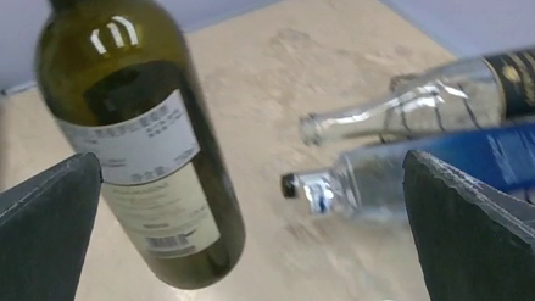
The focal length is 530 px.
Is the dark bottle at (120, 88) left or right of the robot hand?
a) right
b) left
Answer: b
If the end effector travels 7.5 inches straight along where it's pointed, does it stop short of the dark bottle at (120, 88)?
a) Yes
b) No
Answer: b
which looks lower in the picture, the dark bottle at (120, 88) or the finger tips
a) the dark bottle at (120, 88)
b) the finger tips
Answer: b
